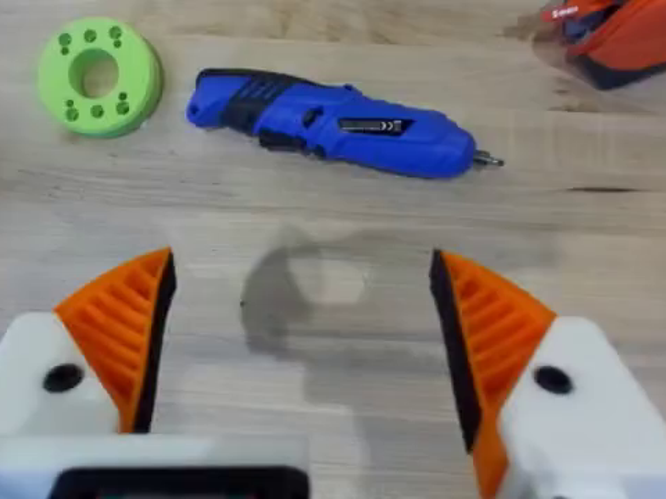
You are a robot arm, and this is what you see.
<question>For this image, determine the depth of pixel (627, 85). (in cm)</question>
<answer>39.0 centimeters.</answer>
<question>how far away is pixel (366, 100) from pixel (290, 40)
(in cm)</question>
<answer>8.6 centimeters.</answer>
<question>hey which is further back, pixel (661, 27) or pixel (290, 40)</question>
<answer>Pixel (290, 40).</answer>
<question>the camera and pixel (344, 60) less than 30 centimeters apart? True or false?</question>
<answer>False.</answer>
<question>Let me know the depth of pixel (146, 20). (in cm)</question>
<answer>38.3 centimeters.</answer>
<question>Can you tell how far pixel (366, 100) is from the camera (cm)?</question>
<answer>35.4 centimeters.</answer>
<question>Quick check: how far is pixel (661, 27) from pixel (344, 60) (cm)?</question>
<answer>20.4 centimeters.</answer>
